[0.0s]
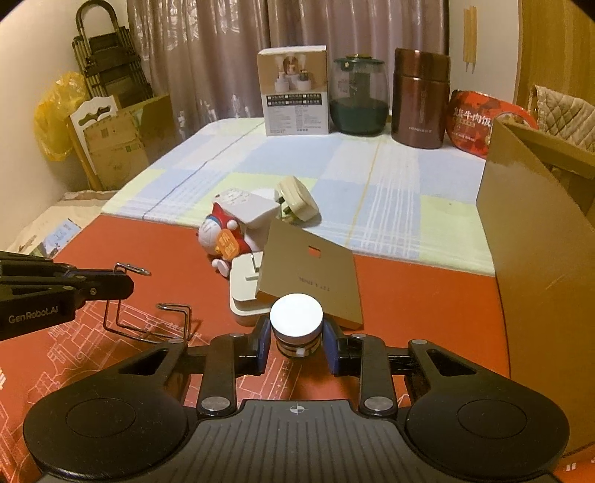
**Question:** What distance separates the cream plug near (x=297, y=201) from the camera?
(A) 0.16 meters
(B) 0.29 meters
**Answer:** (B) 0.29 meters

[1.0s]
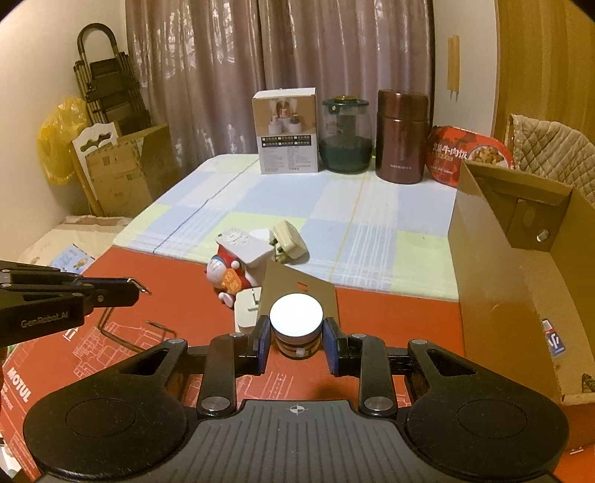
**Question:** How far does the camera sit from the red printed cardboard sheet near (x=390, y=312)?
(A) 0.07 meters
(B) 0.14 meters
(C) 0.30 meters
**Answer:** (C) 0.30 meters

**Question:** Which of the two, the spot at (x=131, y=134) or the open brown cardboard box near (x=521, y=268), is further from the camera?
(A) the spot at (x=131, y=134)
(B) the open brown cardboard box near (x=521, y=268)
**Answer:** (A) the spot at (x=131, y=134)

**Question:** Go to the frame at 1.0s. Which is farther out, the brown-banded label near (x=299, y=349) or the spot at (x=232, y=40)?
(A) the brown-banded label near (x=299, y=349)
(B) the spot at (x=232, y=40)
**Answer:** (B) the spot at (x=232, y=40)

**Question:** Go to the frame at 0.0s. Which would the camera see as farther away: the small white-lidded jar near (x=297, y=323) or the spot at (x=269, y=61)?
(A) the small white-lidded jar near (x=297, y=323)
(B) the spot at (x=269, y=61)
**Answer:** (B) the spot at (x=269, y=61)

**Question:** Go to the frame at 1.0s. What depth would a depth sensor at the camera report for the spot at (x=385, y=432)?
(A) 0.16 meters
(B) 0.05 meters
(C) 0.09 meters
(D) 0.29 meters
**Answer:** (B) 0.05 meters

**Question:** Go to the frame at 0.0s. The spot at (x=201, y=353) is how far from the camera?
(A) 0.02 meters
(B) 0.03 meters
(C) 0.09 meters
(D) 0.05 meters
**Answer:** (C) 0.09 meters

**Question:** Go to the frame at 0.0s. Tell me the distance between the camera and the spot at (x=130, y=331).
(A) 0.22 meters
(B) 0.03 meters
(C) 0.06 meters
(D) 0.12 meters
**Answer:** (A) 0.22 meters

